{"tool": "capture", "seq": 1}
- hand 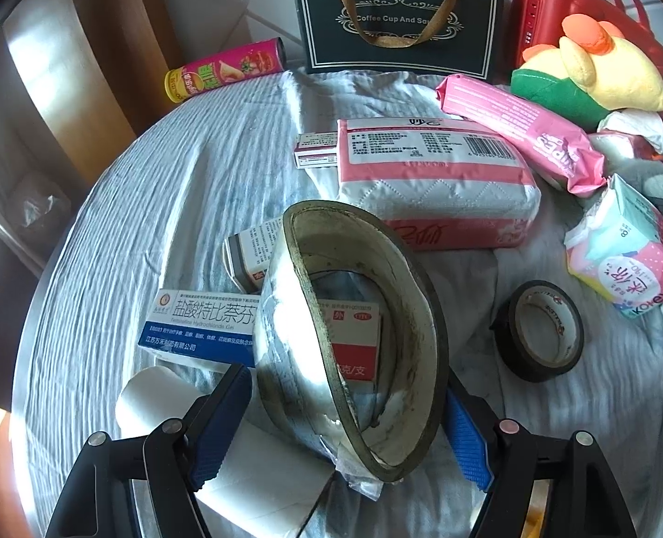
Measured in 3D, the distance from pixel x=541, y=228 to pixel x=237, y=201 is 0.23 metres.
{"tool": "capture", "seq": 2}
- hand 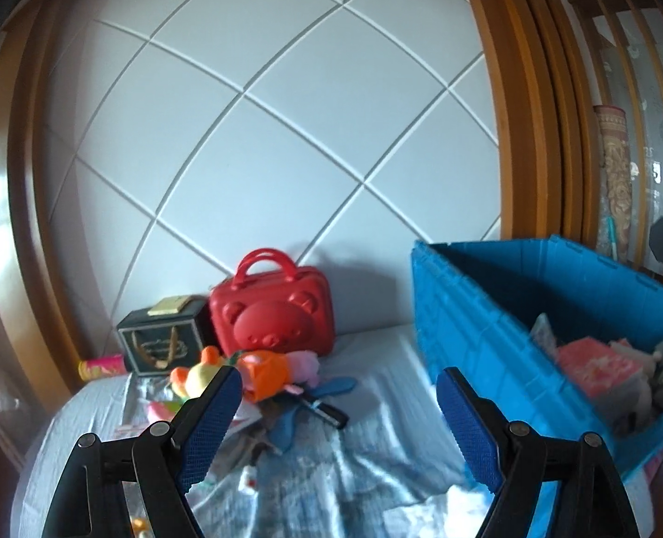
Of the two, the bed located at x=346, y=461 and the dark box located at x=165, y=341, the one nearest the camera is the bed.
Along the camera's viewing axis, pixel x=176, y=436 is 0.06 metres out.
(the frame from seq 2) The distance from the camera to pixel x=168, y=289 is 0.75 metres.
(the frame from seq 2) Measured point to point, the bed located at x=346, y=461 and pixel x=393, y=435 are 0.10 metres apart.
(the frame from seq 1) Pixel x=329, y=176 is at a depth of 0.21 metres.
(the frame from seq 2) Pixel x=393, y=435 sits 0.45 metres from the camera.
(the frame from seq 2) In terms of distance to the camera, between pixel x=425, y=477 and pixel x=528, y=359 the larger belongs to pixel x=425, y=477.
